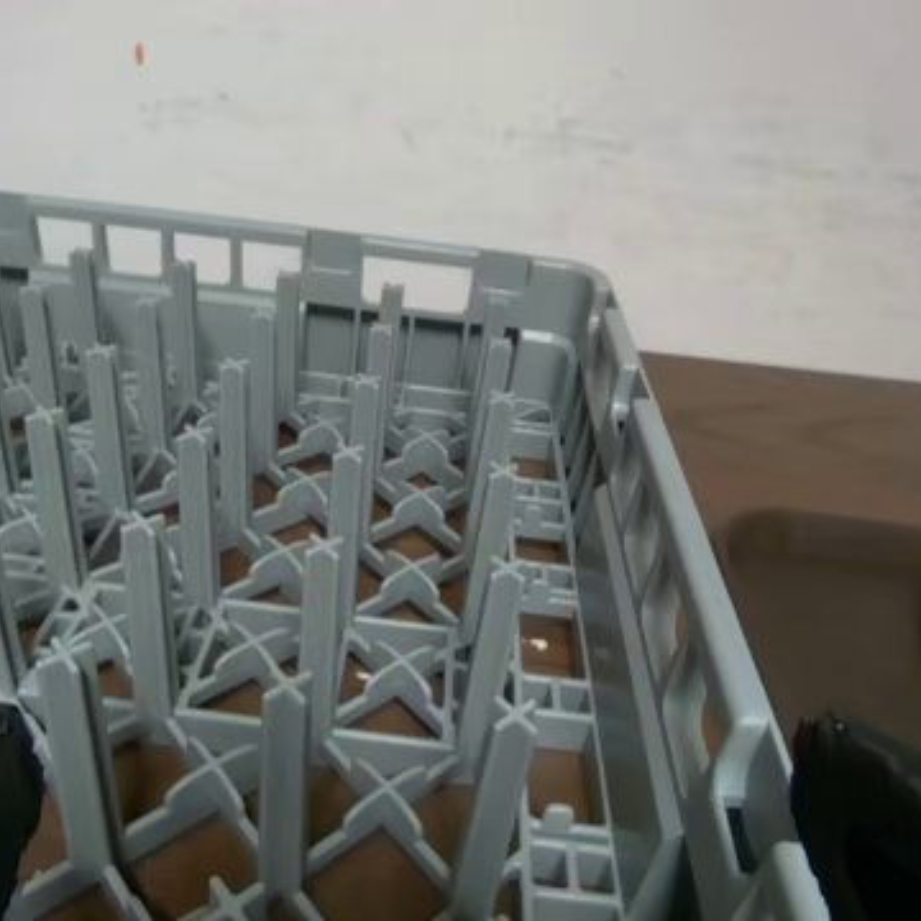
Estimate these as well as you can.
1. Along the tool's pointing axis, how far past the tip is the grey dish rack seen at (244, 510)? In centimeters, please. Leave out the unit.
24.5
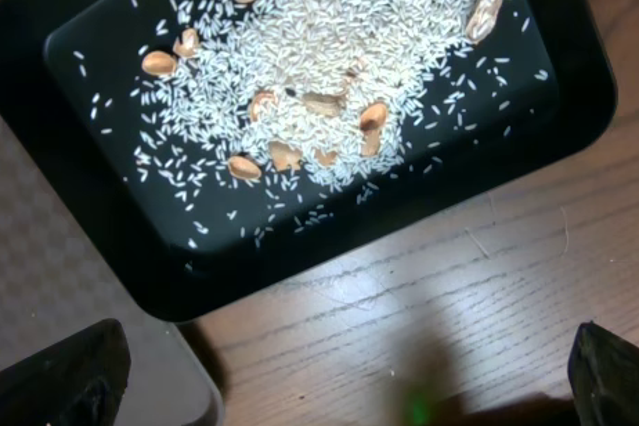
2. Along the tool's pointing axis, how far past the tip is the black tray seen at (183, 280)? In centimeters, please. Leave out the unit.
16.6
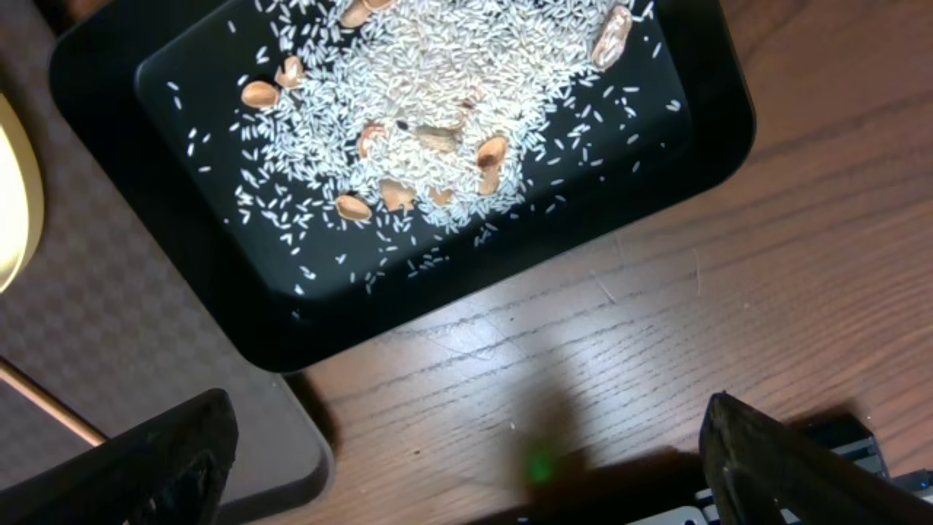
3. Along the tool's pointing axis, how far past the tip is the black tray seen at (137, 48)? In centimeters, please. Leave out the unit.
18.0
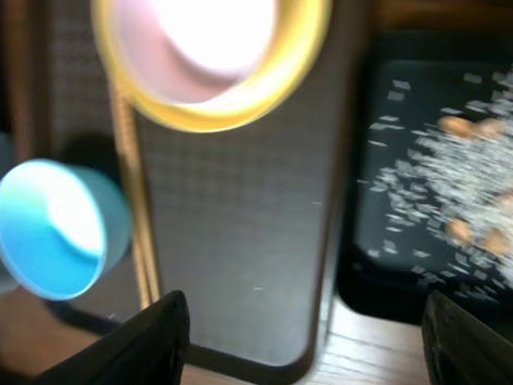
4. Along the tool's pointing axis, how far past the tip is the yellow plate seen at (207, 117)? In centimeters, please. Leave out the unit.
20.1
